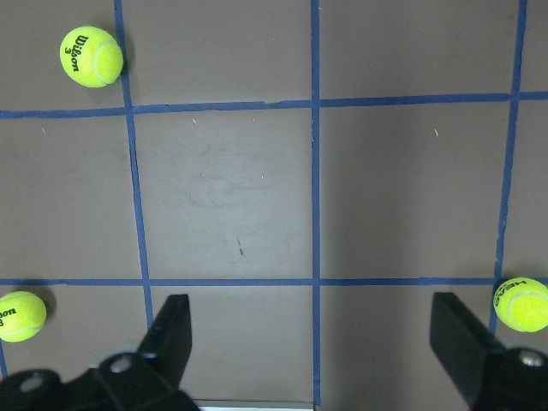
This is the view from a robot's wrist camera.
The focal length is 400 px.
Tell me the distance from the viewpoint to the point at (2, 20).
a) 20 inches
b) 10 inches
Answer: a
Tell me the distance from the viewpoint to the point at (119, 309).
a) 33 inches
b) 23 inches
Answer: b
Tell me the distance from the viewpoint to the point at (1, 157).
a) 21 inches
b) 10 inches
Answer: a
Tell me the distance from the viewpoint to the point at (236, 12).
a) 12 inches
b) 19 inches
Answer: b
